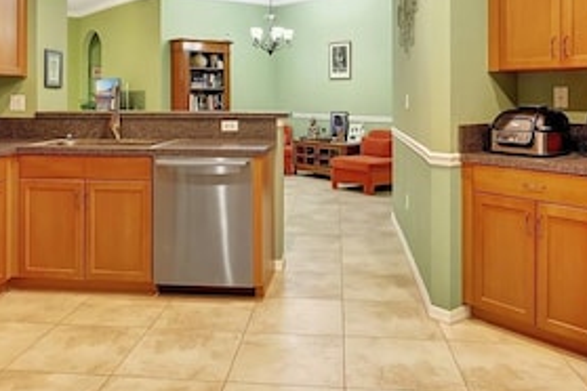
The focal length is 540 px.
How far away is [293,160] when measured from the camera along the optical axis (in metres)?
7.99

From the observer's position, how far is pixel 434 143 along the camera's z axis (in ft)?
9.75

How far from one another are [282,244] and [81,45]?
258 inches

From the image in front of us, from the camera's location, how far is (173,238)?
329cm

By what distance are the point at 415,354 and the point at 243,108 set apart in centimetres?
605

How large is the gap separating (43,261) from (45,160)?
0.62 meters

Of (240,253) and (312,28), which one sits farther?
(312,28)

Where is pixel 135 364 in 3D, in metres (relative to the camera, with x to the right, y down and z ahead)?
(-0.71, 0.73, 2.56)

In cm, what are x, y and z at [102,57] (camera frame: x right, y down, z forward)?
(-309, -224, 845)

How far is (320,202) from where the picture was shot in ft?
20.2

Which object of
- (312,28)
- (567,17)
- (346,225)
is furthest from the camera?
(312,28)

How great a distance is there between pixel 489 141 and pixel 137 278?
2.19 m

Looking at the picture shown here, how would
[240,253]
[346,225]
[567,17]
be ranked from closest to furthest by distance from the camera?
[567,17] → [240,253] → [346,225]

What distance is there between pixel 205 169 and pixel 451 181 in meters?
1.38

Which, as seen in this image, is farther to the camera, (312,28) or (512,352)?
(312,28)

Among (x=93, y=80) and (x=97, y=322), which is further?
(x=93, y=80)

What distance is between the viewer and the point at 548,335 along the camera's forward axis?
9.04 ft

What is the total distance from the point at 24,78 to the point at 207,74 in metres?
4.26

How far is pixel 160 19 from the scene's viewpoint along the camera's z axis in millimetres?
7313

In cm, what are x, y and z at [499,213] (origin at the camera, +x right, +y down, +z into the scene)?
(104, 7, 283)

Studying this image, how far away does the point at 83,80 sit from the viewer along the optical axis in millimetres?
9121

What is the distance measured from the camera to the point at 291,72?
841 cm

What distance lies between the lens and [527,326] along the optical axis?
2830mm
